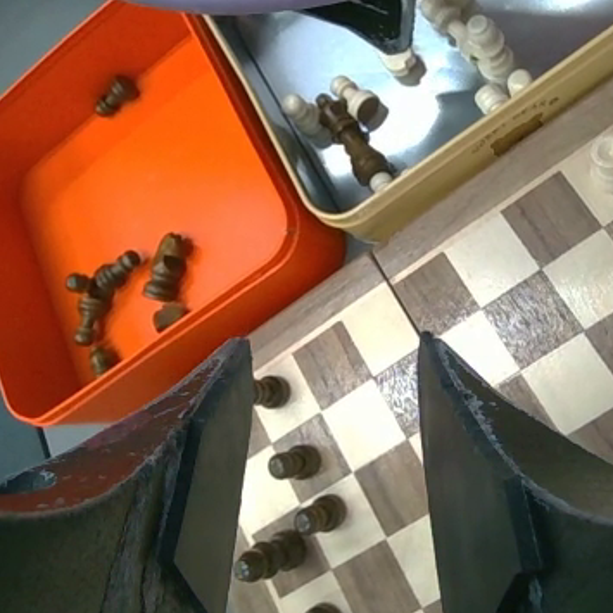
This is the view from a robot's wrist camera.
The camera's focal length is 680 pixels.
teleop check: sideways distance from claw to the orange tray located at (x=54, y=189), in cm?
Close to 18.6 centimetres to the left.

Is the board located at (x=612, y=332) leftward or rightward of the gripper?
Pretty sure it's right.

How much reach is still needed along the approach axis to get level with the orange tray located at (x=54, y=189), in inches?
9.2 inches along the approach axis.

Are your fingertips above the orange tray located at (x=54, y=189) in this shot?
No.

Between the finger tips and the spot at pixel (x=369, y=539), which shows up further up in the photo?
In the photo, the finger tips appear further up.

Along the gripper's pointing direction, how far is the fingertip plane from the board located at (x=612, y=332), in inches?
The board located at (x=612, y=332) is 2.8 inches ahead.

